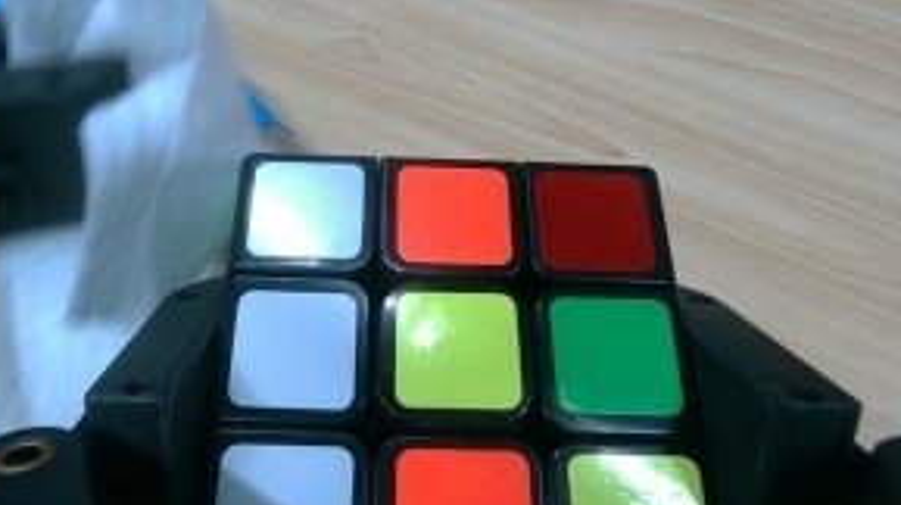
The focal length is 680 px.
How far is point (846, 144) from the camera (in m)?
0.199
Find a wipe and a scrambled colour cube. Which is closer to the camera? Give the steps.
Wipe: pixel (113, 110), depth ≈ 9.3 cm
Scrambled colour cube: pixel (453, 381), depth ≈ 7.0 cm
Compare the depths: 7.0 < 9.3
Closer to the camera: scrambled colour cube
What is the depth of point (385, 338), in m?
0.072
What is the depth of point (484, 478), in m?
0.065
